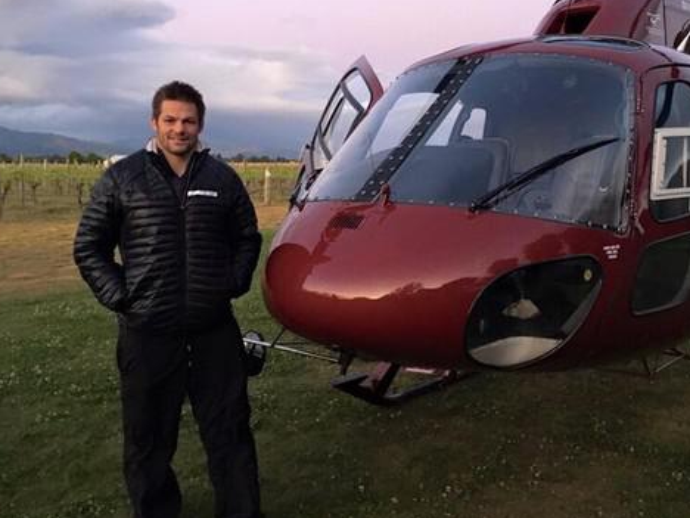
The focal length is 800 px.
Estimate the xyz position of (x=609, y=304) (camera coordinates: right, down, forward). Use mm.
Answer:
(1272, 220, 3783)

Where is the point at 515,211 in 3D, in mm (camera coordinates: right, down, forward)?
(788, -218, 3661)

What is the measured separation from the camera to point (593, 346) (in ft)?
12.6

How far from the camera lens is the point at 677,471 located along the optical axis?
16.0 feet

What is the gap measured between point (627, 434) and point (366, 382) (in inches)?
75.2

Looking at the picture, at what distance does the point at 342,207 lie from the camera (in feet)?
12.8

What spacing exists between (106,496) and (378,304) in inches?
88.3

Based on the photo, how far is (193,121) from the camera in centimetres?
381

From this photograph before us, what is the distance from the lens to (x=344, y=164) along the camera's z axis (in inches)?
173

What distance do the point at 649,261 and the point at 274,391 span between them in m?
3.58

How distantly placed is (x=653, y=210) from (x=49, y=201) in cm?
3511

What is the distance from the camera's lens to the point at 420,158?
13.2 feet

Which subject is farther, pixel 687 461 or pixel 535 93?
pixel 687 461

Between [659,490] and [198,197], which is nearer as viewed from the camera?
[198,197]

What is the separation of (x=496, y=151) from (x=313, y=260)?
1122mm

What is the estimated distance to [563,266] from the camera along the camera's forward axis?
3.68m

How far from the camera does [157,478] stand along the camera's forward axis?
399 cm

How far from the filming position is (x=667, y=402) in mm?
6251

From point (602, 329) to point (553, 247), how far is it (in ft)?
1.80

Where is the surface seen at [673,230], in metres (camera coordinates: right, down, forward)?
(1.71, -0.15, 4.09)

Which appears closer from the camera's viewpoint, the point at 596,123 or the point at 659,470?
the point at 596,123
